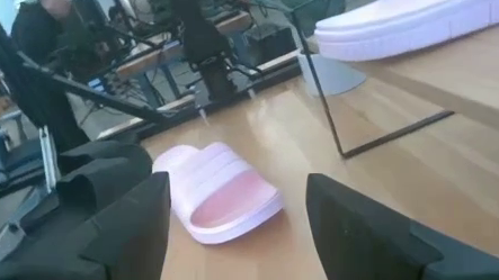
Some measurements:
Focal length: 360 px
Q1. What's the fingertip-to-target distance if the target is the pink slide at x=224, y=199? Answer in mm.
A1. Estimated at 287 millimeters.

